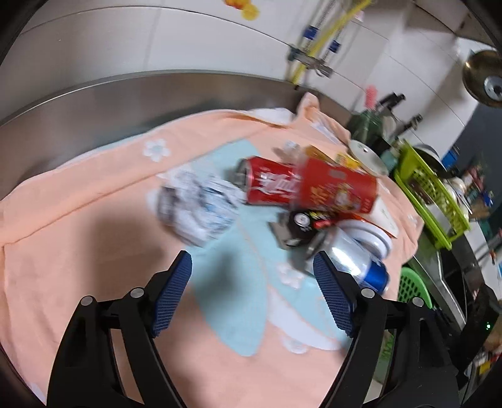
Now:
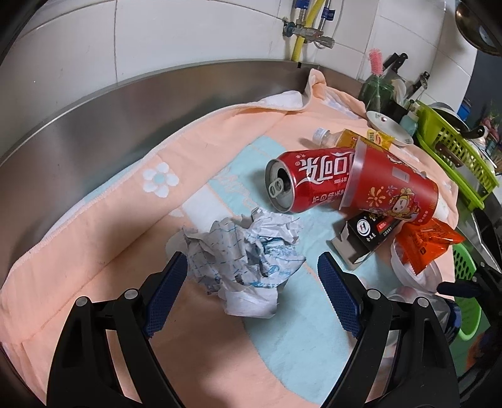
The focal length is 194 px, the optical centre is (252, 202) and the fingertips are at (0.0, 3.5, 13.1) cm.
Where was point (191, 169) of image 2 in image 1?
[181, 148]
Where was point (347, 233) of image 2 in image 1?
[287, 221]
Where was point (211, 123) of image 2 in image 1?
[205, 119]
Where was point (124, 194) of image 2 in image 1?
[128, 152]
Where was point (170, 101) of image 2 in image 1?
[178, 95]
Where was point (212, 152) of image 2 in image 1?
[200, 140]
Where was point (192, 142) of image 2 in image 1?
[187, 129]
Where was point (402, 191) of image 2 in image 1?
[340, 187]
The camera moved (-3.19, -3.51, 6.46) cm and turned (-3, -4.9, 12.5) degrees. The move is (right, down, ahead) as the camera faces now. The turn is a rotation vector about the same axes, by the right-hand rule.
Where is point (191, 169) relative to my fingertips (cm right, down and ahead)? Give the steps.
Match in image 1: (181, 148)
Lens distortion: too large to triangulate
Depth ≈ 21.1 cm
Right of the camera ≈ -7.0 cm
Down from the camera ≈ -3.8 cm
Offset = (right, down, depth) - fingertips = (-7.0, -3.8, 21.1) - (0.0, 3.5, 13.1) = (-7.0, -7.3, 8.0) cm
Between the fingers? no
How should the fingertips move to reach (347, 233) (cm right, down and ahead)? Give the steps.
Match in image 1: (287, 221)
Lens distortion: too large to triangulate
Depth ≈ 19.0 cm
Right of the camera ≈ 10.2 cm
Down from the camera ≈ 3.4 cm
Offset = (right, down, depth) - fingertips = (10.2, 3.4, 19.0) - (0.0, 3.5, 13.1) = (10.2, -0.1, 5.9) cm
Between the fingers? no
